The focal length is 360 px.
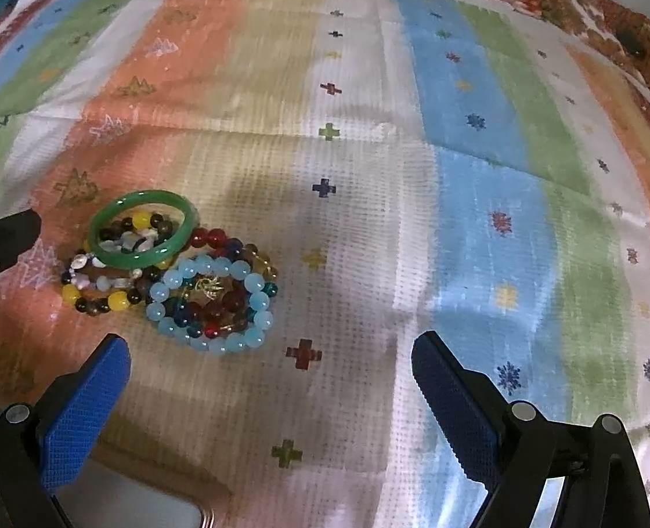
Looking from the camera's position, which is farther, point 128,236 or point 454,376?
point 128,236

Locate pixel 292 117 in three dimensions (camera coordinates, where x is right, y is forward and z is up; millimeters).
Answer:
(-24, 270, 118)

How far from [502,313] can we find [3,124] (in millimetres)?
490

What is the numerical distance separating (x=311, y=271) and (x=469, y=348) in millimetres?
113

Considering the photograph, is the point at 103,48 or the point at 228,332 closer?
the point at 228,332

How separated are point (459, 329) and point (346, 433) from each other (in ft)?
0.318

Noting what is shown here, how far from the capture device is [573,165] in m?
0.302

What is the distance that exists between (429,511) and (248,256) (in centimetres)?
18.8

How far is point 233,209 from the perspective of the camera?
0.764 ft

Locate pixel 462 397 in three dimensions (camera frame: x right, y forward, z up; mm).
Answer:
(37, 85, -35)

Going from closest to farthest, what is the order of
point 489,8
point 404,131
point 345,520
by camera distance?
1. point 345,520
2. point 404,131
3. point 489,8

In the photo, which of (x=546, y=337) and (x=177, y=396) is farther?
(x=546, y=337)

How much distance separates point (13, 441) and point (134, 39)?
0.424m

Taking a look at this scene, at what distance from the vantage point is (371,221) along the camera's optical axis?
23.7 centimetres

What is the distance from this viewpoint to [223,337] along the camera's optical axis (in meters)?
0.194

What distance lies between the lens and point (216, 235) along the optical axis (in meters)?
0.220

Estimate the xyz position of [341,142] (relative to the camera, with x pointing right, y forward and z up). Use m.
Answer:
(0.014, 0.263, 0.093)

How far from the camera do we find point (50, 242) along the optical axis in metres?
0.198

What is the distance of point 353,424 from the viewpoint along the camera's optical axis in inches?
7.05

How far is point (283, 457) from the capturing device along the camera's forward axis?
0.167m

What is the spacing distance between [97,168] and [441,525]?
0.345 meters

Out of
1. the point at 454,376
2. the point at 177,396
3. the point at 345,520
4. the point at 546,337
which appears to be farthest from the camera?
the point at 546,337

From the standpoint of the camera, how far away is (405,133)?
0.275 metres
